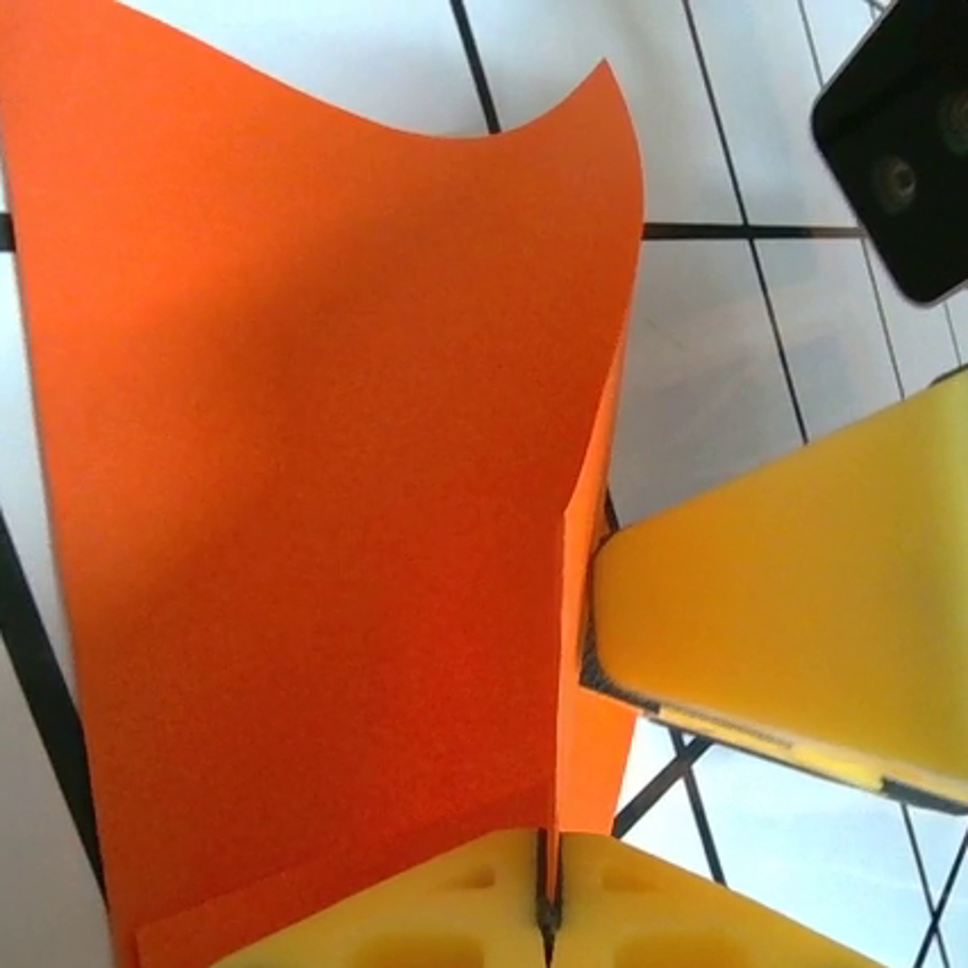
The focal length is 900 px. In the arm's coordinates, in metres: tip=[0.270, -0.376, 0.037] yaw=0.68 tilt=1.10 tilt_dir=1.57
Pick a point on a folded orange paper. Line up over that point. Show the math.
Folded orange paper: pixel (316, 523)
Going straight down, the gripper lands at: (402, 871)
Gap right in the picture: about -0.016 m
Gap up in the picture: about 0.040 m
Picture right, in the arm's axes = (cos(yaw), sin(yaw)) = (cos(0.68), sin(0.68)) = (0.778, 0.629)
Picture up, in the arm's axes = (-sin(yaw), cos(yaw)) = (-0.629, 0.778)
Move = gap right * picture right + gap up * picture up = -0.016 * (0.778, 0.629) + 0.040 * (-0.629, 0.778) = (-0.038, 0.021) m
Goal = tip + move = (0.270, -0.376) + (-0.038, 0.021) = (0.232, -0.355) m
Length of the move = sqrt((-0.038)^2 + 0.021^2) = 0.043 m
Lined up to begin with (within 0.02 m)? 0.043 >= 0.02, so no
